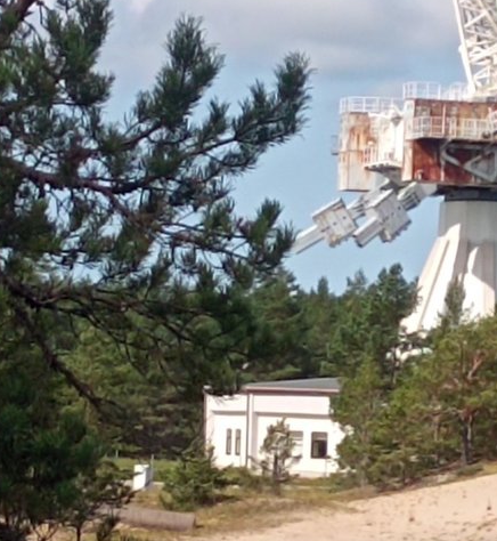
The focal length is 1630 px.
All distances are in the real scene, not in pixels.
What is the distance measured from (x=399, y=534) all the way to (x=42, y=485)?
27.8 metres

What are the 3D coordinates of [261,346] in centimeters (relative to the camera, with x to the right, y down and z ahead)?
(6, 36, 782)

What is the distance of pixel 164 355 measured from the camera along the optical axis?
7.86 m

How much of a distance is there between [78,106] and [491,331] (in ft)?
121

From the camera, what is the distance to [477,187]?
48.1m

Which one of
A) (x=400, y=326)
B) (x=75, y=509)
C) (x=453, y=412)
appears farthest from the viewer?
(x=400, y=326)

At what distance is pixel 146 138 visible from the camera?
7.42 metres

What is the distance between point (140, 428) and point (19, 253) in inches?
71.8

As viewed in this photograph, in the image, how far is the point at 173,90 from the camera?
7.40 metres

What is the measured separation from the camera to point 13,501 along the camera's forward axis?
6.39m

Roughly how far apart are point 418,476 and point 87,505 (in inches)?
1471

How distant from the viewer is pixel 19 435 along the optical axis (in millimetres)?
6395

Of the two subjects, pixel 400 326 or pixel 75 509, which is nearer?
pixel 75 509

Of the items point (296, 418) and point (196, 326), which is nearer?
point (196, 326)

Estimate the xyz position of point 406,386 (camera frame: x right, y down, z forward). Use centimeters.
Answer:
(438, 321, 4503)

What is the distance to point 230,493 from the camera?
142 ft

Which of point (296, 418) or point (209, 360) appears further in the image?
point (296, 418)

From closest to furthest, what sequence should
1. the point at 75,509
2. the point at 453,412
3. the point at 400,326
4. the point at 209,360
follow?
the point at 75,509, the point at 209,360, the point at 453,412, the point at 400,326

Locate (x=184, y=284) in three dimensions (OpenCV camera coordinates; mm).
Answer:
(-301, 67, 7646)

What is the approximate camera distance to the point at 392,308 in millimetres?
56983

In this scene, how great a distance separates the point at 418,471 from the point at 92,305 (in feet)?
121

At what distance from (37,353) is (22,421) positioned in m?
0.87

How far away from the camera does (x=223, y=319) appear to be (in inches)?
302
